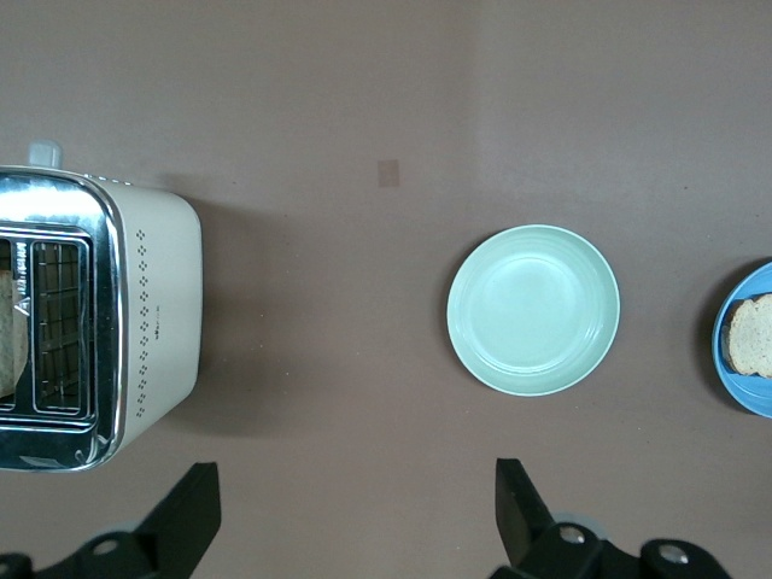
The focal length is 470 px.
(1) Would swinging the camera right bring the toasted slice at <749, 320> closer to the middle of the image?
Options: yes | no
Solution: yes
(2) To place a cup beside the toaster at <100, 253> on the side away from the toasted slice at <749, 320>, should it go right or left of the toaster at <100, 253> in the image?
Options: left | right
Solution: left
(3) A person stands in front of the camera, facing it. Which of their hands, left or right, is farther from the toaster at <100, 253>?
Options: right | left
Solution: left
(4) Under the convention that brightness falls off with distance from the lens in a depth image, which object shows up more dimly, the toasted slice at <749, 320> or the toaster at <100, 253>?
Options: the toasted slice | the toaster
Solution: the toasted slice
